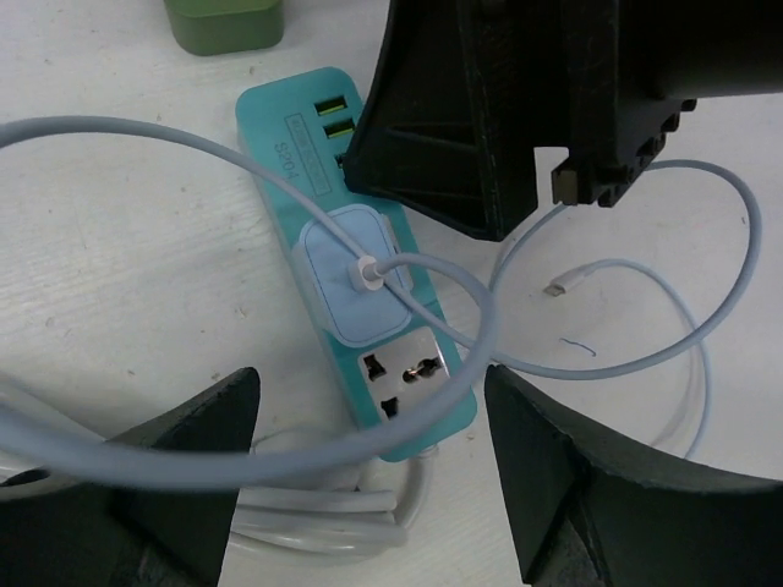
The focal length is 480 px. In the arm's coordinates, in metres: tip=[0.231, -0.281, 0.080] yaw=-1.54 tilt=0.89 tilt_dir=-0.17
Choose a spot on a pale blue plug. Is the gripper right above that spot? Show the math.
Pale blue plug: at (359, 290)
Going straight down, the gripper lands at: (353, 362)
Offset right in the picture ~ 0.001 m
Offset up in the picture ~ 0.028 m
Picture right, in the arm's axes = (cos(yaw), sin(yaw)) = (cos(-1.54), sin(-1.54)) = (0.031, -1.000)
Picture up, in the arm's axes = (-sin(yaw), cos(yaw)) = (1.000, 0.031)
Move = offset right * picture right + offset up * picture up = 0.001 * (0.031, -1.000) + 0.028 * (1.000, 0.031) = (0.028, 0.000) m
New position = tip + move = (0.231, -0.281) + (0.028, 0.000) = (0.259, -0.281) m
Distance to move = sqrt(0.028**2 + 0.000**2) = 0.028 m
Lined up (within 0.02 m)? 0.028 >= 0.02, so no
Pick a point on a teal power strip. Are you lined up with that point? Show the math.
Teal power strip: at (454, 418)
Going straight down, the gripper lands at: (353, 362)
Offset right in the picture ~ 0.043 m
Offset up in the picture ~ -0.025 m
Picture right, in the arm's axes = (cos(yaw), sin(yaw)) = (cos(-1.54), sin(-1.54)) = (0.031, -1.000)
Picture up, in the arm's axes = (-sin(yaw), cos(yaw)) = (1.000, 0.031)
Move = offset right * picture right + offset up * picture up = 0.043 * (0.031, -1.000) + (-0.025) * (1.000, 0.031) = (-0.024, -0.044) m
New position = tip + move = (0.231, -0.281) + (-0.024, -0.044) = (0.207, -0.325) m
Distance to move = sqrt((-0.024)**2 + (-0.044)**2) = 0.050 m
Lined up (within 0.02 m)? 0.050 >= 0.02, so no
